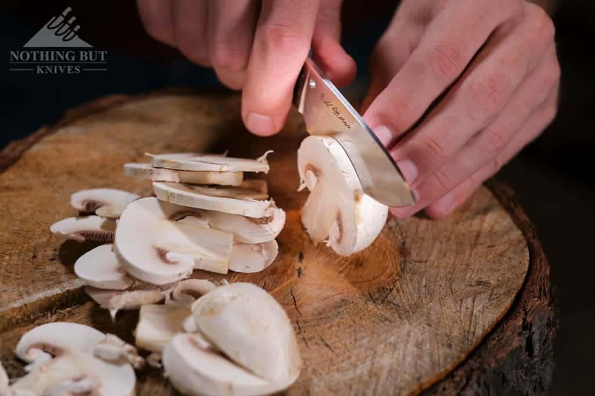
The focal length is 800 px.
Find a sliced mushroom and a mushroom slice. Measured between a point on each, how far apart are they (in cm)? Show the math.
Sliced mushroom: pixel (71, 364), depth: about 34.9 cm
Mushroom slice: pixel (168, 243), depth: about 38.4 cm
Gap in the image plane: about 6.3 cm
Depth gap = 38.4 - 34.9 = 3.5 cm
Total distance = sqrt(gap in the image plane^2 + depth gap^2) = sqrt(6.3^2 + 3.5^2) = 7.2 cm
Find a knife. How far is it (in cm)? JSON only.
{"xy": [349, 136], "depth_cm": 39.4}
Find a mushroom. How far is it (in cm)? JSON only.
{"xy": [183, 175], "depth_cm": 41.1}
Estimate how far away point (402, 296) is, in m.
0.40
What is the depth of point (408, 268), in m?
0.41
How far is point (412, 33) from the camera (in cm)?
47.2
